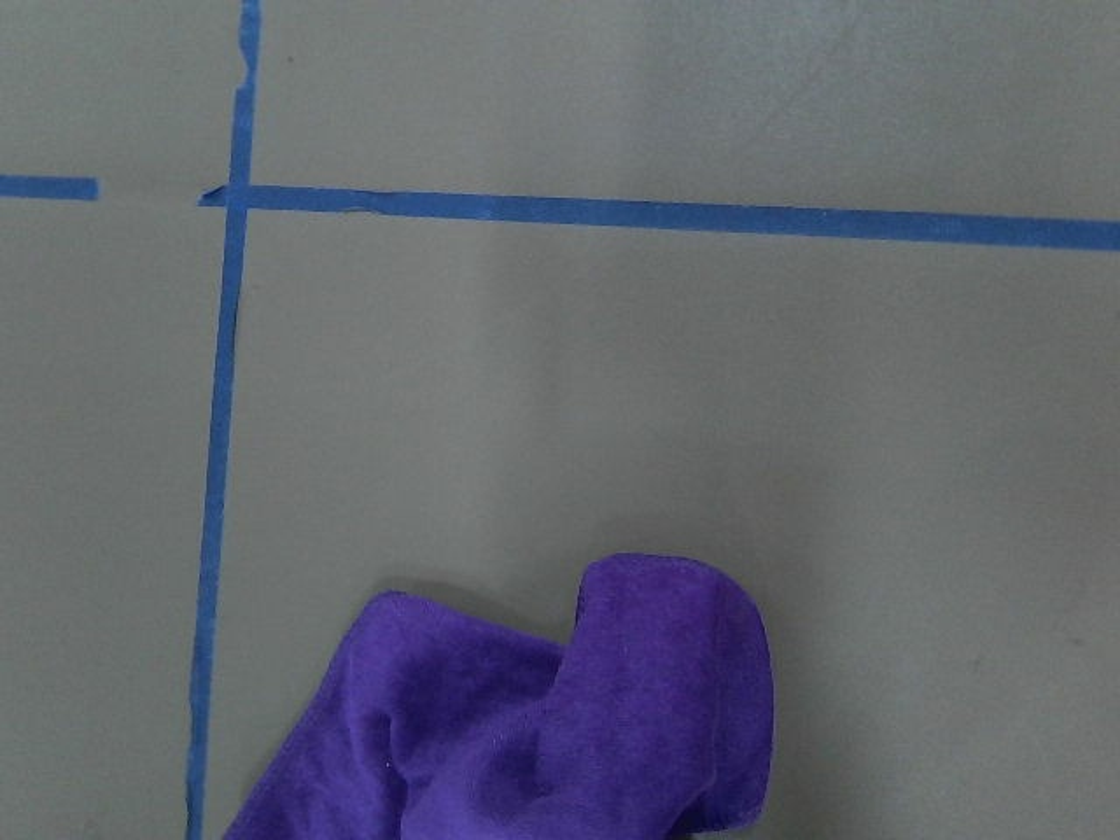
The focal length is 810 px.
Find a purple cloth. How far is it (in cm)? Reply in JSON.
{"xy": [448, 727], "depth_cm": 31.8}
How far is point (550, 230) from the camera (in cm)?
31.2
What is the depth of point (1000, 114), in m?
0.274
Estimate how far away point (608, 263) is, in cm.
30.7
